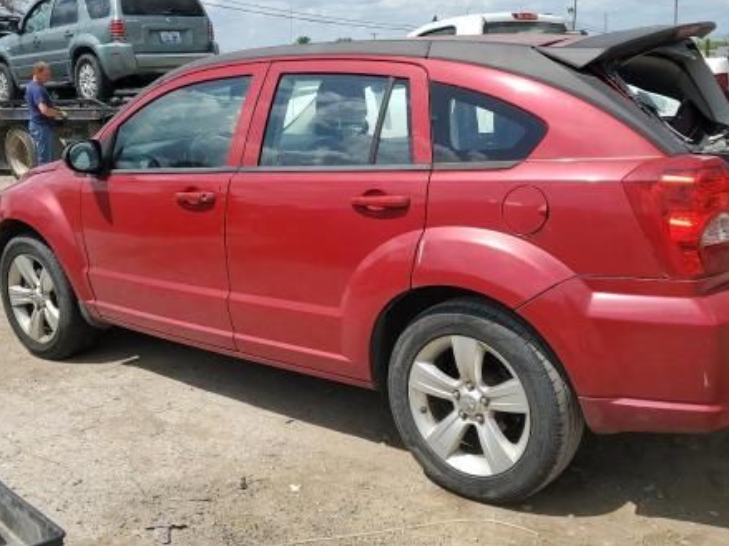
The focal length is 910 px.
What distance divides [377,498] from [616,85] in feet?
5.98

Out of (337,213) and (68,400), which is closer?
(337,213)

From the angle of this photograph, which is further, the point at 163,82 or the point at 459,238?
the point at 163,82

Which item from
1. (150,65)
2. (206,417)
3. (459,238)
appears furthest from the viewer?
(150,65)

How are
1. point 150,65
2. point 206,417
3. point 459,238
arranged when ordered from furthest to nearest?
point 150,65
point 206,417
point 459,238

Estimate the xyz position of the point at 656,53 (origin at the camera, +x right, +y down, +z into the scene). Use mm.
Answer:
(1269, -953, 3872)

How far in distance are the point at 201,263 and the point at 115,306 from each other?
0.82 m

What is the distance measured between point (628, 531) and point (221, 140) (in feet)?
7.96

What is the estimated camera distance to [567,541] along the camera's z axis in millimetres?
3188

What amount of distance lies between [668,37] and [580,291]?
1.25 m

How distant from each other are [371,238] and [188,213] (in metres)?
1.10

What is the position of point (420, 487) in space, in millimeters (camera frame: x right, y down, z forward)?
(229, 866, 3662)

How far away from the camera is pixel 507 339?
3.21m

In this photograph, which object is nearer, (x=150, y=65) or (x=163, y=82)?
(x=163, y=82)

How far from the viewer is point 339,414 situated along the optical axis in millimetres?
4445

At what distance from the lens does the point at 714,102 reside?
4.17 meters

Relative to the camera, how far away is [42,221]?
5099 millimetres

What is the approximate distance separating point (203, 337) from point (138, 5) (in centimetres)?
1010

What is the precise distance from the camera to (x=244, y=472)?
3866 millimetres

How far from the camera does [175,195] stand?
429 cm

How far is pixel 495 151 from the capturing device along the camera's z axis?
327cm

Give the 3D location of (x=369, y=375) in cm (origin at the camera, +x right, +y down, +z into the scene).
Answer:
(2, 43, 376)

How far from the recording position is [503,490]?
3.36 meters
